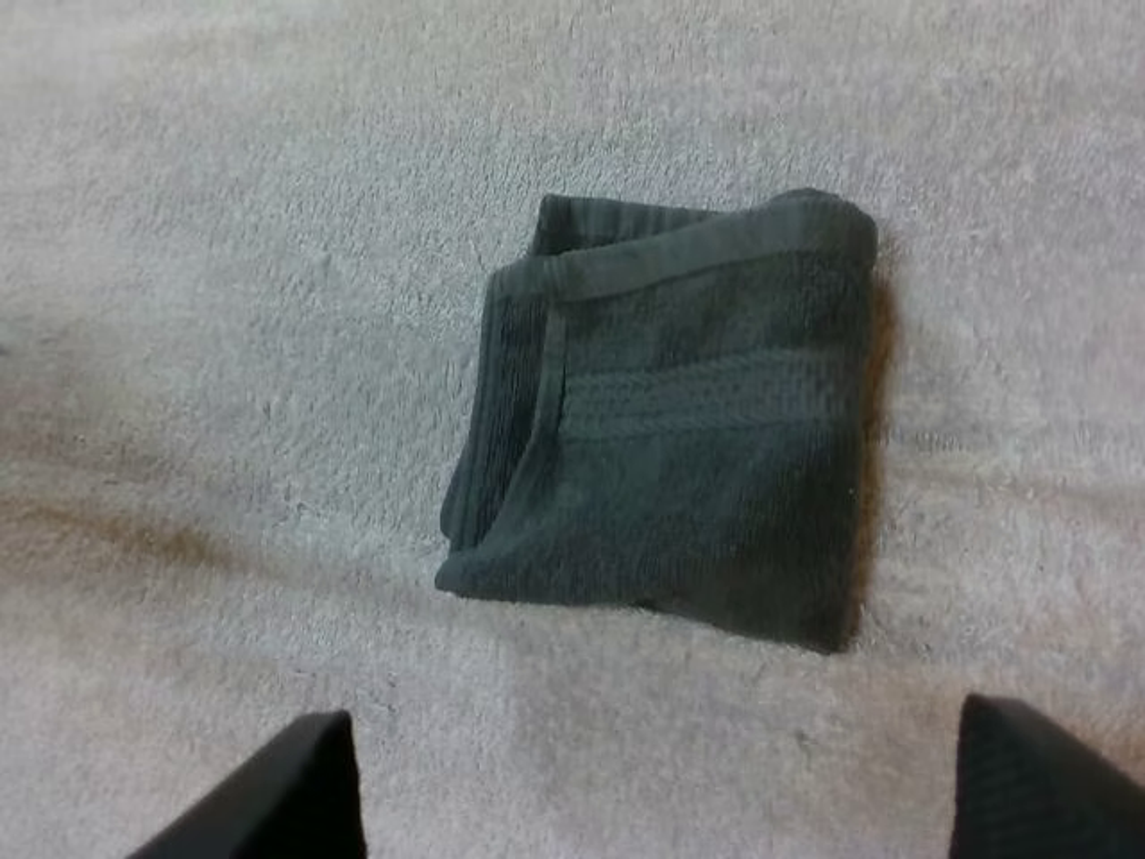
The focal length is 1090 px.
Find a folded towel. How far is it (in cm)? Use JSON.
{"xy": [680, 421], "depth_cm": 38.8}
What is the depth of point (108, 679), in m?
0.470
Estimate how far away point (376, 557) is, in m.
0.431
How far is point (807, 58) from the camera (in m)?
0.407
